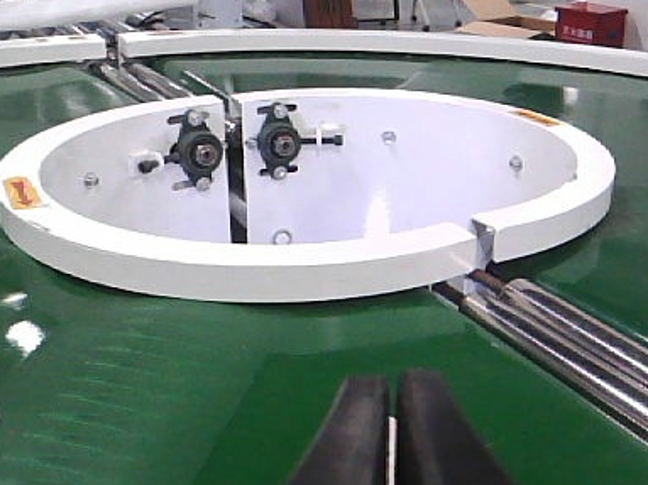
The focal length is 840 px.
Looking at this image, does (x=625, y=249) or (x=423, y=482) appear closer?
(x=423, y=482)

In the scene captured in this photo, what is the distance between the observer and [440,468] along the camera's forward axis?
0.088 meters

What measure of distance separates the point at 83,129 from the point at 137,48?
642mm

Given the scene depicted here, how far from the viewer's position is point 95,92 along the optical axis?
1322 mm

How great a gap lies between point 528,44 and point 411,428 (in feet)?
5.346

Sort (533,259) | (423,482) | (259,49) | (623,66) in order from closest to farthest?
(423,482)
(533,259)
(623,66)
(259,49)

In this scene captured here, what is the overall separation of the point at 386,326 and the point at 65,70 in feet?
3.436

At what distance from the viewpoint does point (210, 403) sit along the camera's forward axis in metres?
0.539

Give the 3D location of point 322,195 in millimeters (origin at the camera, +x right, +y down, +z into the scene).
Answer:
(-2, -68, 1203)

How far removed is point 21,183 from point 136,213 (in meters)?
0.244

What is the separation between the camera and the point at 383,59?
1.649 metres

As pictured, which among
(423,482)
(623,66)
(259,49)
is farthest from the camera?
(259,49)

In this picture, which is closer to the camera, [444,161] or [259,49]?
[444,161]

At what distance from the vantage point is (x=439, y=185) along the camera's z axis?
1.146 metres

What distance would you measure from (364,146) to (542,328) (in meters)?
0.602

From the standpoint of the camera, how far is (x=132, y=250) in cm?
66.5

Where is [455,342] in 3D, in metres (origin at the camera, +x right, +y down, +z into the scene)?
(0.097, 0.073, 0.608)

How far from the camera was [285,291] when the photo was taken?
0.647 metres

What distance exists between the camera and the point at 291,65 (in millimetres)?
1578

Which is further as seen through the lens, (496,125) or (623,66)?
(623,66)

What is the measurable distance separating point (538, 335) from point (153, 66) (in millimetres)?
1097

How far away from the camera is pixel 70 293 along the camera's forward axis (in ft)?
2.233

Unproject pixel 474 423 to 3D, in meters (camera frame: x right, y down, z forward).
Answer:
(0.093, 0.112, 0.515)
